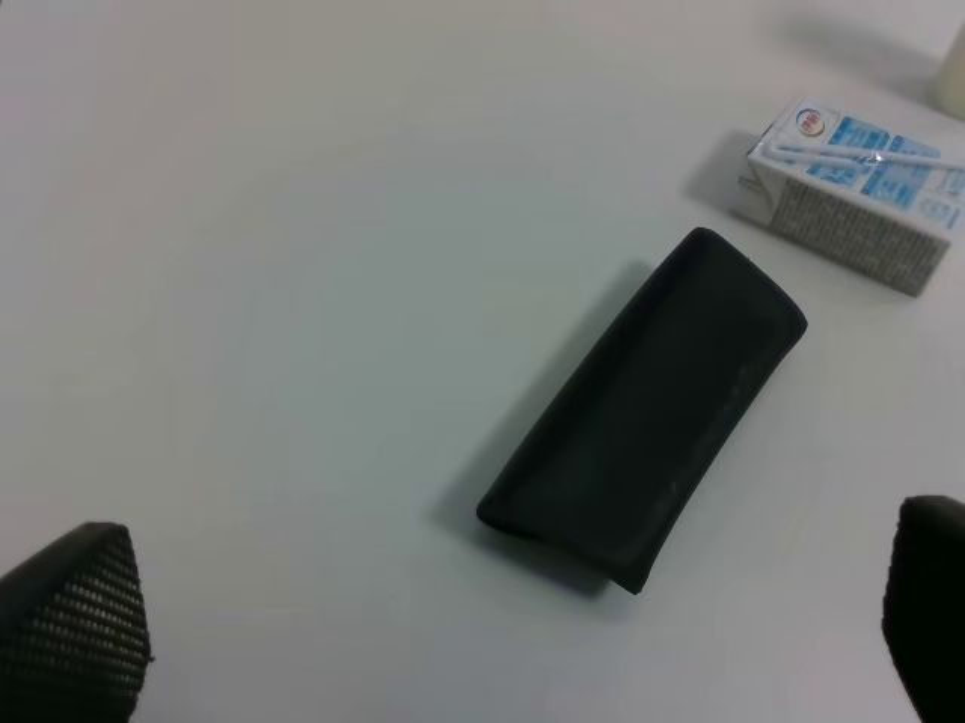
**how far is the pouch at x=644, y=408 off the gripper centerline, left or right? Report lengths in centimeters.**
It comes to 6.5 cm right.

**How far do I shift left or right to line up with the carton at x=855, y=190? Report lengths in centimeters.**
18.1 cm right, more or less.

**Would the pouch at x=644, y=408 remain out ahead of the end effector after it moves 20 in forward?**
nope

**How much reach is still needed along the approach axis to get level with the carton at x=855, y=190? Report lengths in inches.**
13.7 in ahead.

